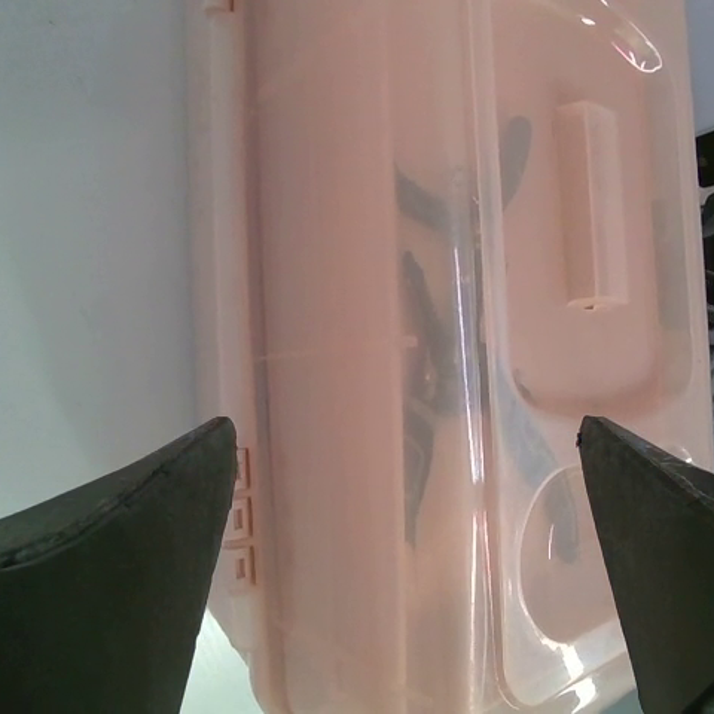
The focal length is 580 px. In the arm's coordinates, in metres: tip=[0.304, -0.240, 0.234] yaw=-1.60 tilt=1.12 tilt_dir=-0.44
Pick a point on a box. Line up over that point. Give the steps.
Box: pixel (323, 298)
Spot straight below the gripper: (159, 423)
Offset right in the image ~ 0.009 m
Offset up in the image ~ 0.045 m
Image right, in the arm's axes = (cos(yaw), sin(yaw)) = (cos(-1.60), sin(-1.60)) = (-0.029, -1.000)
Image up, in the arm's axes = (-sin(yaw), cos(yaw)) = (1.000, -0.029)
Move = offset right * image right + offset up * image up = 0.009 * (-0.029, -1.000) + 0.045 * (1.000, -0.029) = (0.045, -0.010) m
Target = tip + move = (0.304, -0.240) + (0.045, -0.010) = (0.349, -0.250) m
Length of the move = sqrt(0.045**2 + (-0.010)**2) = 0.046 m
Lined up before the move (within 0.02 m)? 0.046 >= 0.02, so no
